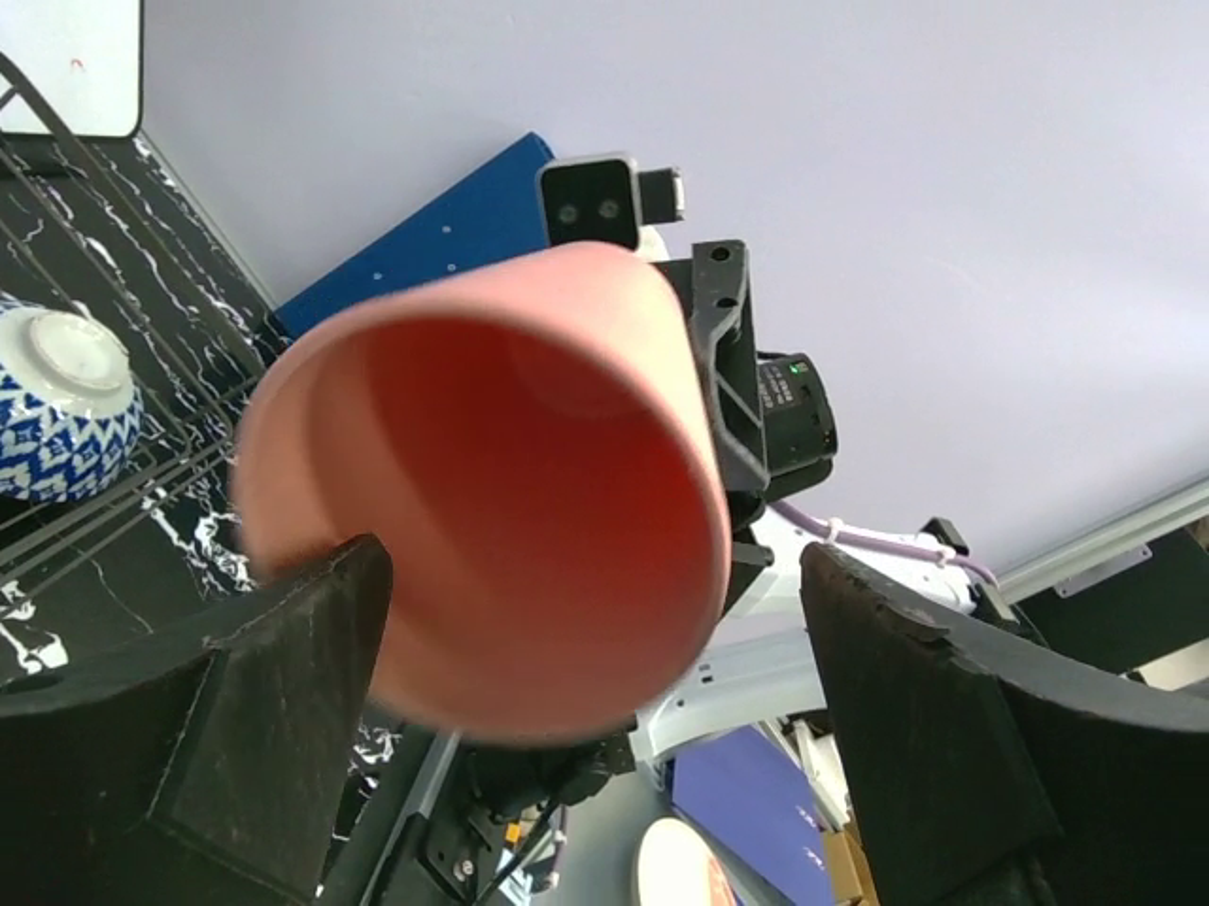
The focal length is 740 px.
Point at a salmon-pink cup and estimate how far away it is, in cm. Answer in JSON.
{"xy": [497, 419], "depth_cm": 19.8}
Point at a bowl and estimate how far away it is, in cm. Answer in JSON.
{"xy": [68, 395], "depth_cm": 36.9}
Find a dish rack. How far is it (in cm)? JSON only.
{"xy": [48, 538], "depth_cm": 39.6}
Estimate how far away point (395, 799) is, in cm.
51.9
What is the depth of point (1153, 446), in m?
0.758
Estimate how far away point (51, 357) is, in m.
0.365
